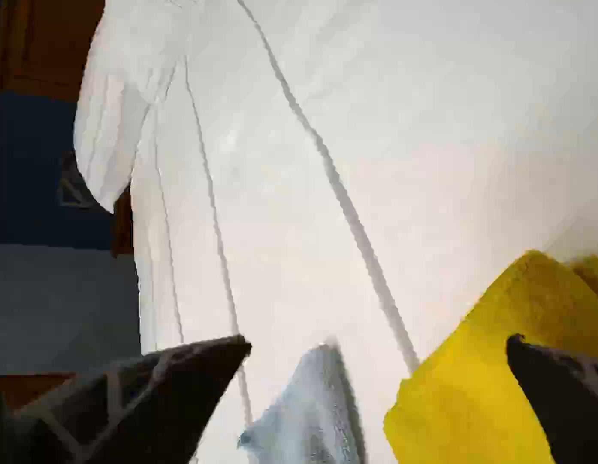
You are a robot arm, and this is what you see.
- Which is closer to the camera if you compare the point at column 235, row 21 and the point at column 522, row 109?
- The point at column 522, row 109 is closer to the camera.
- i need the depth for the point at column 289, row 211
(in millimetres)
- About 400 mm.
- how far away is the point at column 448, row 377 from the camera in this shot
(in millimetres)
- Roughly 173 mm from the viewpoint.
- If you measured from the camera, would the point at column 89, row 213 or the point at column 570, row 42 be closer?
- That's the point at column 570, row 42.
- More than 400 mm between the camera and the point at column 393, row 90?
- No.
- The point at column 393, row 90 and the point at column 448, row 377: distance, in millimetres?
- They're about 191 mm apart.
